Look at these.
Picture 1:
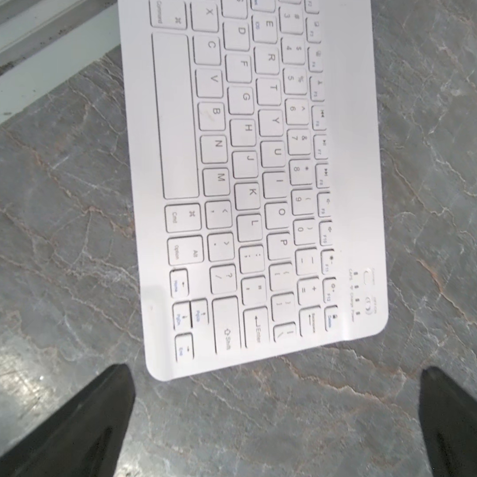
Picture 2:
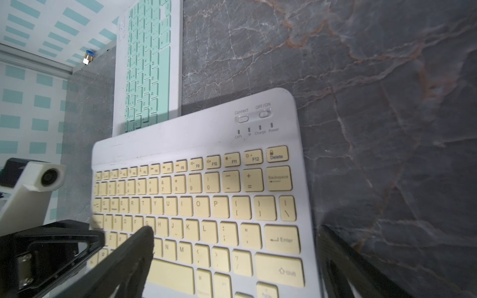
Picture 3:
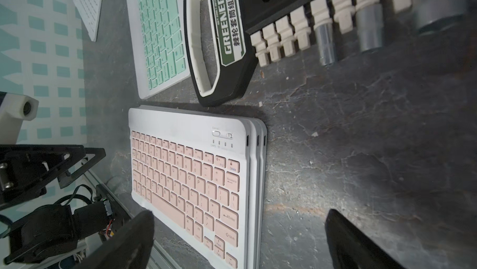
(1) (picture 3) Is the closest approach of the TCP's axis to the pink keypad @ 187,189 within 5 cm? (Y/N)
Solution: N
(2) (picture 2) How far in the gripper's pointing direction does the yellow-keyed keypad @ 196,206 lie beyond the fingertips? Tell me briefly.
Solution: The yellow-keyed keypad @ 196,206 is 3.8 cm ahead.
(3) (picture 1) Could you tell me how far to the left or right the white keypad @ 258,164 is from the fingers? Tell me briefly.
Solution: 0.8 cm left, approximately.
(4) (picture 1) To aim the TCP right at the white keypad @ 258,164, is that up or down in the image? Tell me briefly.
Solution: The gripper should go up.
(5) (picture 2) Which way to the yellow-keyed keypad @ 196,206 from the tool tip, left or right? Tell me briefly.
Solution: Going by the photo, left.
